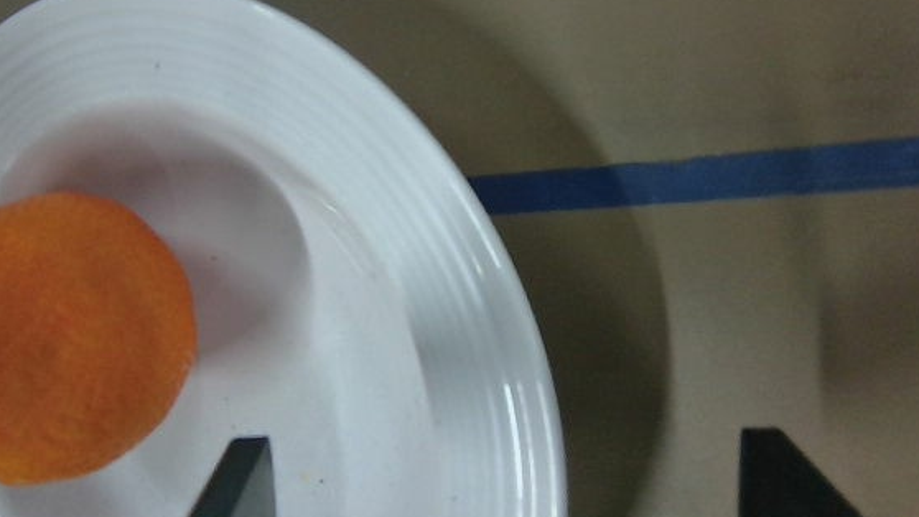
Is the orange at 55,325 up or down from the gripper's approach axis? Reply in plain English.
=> In the tool frame, pointing straight at the orange at 55,325 requires the gripper to move up.
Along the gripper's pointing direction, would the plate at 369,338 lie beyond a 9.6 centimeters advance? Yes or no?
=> No
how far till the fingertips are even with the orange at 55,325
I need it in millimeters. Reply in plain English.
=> The along-axis distance from the fingertips to the orange at 55,325 works out to 14 millimeters.
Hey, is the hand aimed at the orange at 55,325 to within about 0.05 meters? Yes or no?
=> No
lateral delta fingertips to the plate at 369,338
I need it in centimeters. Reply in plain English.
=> The lateral shift required before the jaws line up with the plate at 369,338 is 3.1 centimeters to the left.
